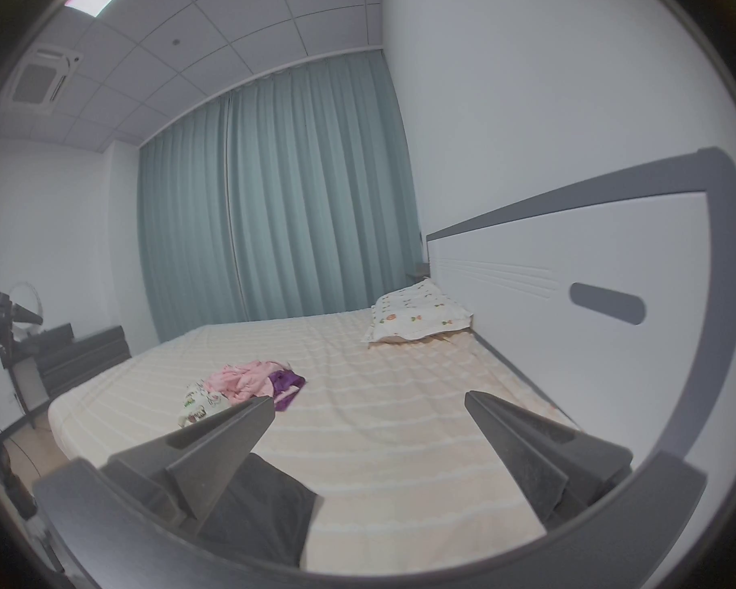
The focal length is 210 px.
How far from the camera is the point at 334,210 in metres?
1.669

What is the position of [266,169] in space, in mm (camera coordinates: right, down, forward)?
(-914, -1131, 1599)

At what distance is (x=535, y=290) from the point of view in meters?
0.396

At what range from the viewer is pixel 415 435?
0.382 m

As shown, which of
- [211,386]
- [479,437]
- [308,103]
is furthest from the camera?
[308,103]

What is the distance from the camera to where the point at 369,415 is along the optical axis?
461mm

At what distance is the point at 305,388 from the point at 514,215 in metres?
0.758

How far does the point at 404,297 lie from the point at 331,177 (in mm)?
1205

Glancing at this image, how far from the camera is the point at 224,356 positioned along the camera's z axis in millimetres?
902

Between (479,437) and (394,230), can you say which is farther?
(394,230)

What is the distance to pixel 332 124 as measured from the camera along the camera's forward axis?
1.511 m

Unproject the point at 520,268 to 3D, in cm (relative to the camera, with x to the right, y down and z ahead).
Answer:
(37.6, -6.5, 44.7)

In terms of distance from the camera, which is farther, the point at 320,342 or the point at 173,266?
the point at 173,266

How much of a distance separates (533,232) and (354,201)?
4.949ft

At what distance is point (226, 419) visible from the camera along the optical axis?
5.9 centimetres

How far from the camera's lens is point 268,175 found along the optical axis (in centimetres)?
161.2

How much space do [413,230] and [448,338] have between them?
44.96 inches

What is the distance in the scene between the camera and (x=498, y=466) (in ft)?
0.860

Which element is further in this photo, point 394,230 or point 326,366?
point 394,230

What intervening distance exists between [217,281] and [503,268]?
7.507 feet

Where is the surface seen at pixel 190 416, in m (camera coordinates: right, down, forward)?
(-0.429, 0.297, 0.364)

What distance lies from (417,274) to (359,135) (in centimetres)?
129.1

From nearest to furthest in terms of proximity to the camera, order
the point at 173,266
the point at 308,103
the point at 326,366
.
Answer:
the point at 326,366 < the point at 308,103 < the point at 173,266
